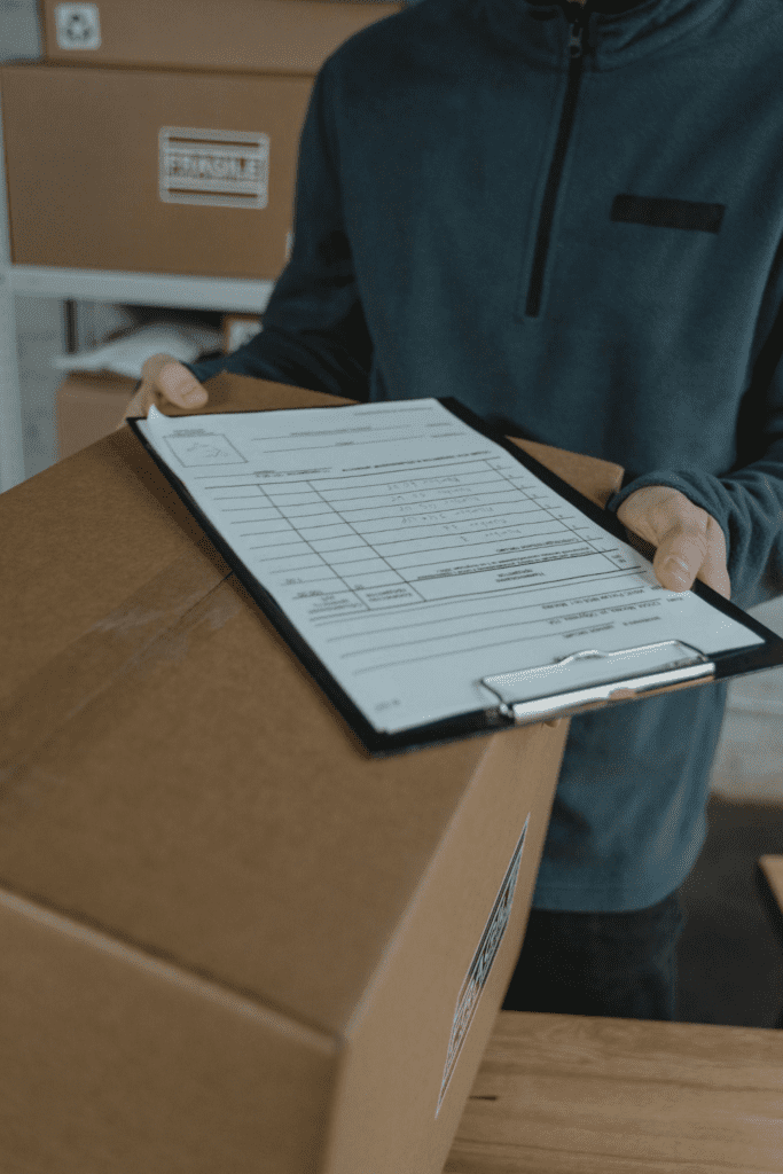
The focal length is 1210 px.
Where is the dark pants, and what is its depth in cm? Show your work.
Pixel: (601, 964)
Edges: (511, 976), (676, 955)
Span in pixels = √((676 - 511)² + (976 - 955)²) = 166 px
True span ≈ 14.8 cm
Depth = focal length × true span / span in pixels = 1210 × 14.8 / 166 = 107.9 cm
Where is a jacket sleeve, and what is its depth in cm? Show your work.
Pixel: (311, 286)
Edges: (302, 386), (328, 62)
Span in pixels = √((328 - 302)² + (386 - 62)²) = 325 px
True span ≈ 31.5 cm
Depth = focal length × true span / span in pixels = 1210 × 31.5 / 325 = 117.3 cm
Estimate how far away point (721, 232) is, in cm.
99.9
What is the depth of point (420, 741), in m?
0.556
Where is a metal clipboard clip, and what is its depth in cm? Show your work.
Pixel: (596, 680)
Edges: (495, 696), (712, 662)
Span in pixels = √((712 - 495)² + (696 - 662)²) = 220 px
True span ≈ 10.8 cm
Depth = focal length × true span / span in pixels = 1210 × 10.8 / 220 = 59.4 cm
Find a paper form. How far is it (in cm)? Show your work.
Pixel: (421, 554)
Edges: (139, 423), (759, 643)
Span in pixels = √((759 - 139)² + (643 - 423)²) = 658 px
True span ≈ 36.7 cm
Depth = focal length × true span / span in pixels = 1210 × 36.7 / 658 = 67.5 cm
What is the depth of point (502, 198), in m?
1.073
